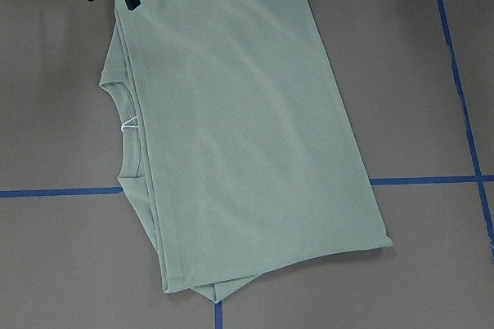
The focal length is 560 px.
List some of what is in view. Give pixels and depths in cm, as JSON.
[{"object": "green long-sleeve shirt", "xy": [251, 165], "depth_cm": 84.6}]
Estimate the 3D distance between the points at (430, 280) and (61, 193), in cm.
53.9
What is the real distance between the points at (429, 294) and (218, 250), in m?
0.299
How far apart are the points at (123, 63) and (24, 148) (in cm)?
19.7
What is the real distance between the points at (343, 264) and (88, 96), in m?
0.462
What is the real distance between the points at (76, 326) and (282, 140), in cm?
38.9
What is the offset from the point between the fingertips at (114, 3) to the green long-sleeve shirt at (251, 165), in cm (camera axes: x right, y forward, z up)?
20.9, -1.9, -24.6
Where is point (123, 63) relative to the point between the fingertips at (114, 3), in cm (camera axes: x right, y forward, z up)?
0.4, 3.8, -8.8
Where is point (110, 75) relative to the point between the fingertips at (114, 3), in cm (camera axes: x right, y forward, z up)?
-1.5, 2.9, -10.8
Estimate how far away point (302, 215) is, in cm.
81.5
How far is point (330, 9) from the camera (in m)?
0.973
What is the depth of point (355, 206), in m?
0.818
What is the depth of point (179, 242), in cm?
79.3
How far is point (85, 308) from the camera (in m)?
0.755
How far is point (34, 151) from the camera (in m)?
0.845
